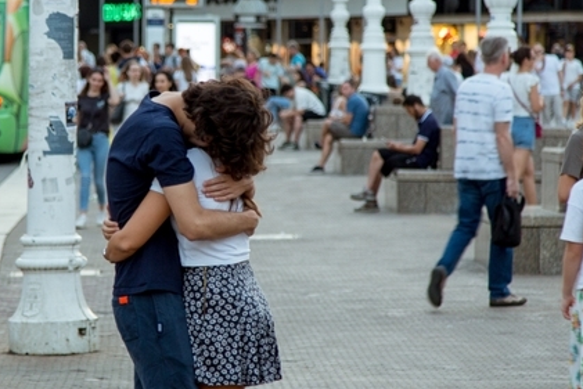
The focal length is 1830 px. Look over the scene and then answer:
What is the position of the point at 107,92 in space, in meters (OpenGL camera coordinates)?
(-1.84, 1.03, -18.24)

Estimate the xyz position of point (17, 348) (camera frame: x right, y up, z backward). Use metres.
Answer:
(-1.55, -0.87, -10.31)

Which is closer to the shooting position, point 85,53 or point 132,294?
point 132,294

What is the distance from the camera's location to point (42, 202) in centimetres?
1052

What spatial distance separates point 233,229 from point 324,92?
33093 millimetres

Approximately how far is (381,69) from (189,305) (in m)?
29.2

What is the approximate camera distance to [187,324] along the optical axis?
17.8 ft

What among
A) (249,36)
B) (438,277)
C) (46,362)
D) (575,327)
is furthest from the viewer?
(249,36)

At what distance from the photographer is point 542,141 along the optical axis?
832 inches

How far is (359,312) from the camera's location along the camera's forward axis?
39.6ft

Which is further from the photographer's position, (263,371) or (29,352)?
(29,352)

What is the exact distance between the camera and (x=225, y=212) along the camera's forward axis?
540cm

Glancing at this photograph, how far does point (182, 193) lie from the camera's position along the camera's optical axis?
17.4 ft

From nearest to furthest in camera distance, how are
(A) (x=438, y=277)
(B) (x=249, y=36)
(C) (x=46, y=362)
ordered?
(C) (x=46, y=362) < (A) (x=438, y=277) < (B) (x=249, y=36)

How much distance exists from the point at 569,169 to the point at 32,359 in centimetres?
339

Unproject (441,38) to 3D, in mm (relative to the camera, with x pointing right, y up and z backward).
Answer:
(3979, 4177, -49092)

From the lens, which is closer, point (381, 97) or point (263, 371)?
point (263, 371)

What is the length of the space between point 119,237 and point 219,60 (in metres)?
36.5

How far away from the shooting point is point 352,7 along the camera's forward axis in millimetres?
51576

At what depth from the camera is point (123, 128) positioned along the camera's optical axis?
5468mm

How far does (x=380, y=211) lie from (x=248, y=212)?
1449 centimetres

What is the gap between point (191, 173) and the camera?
536 centimetres

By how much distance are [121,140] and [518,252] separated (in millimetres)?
9052
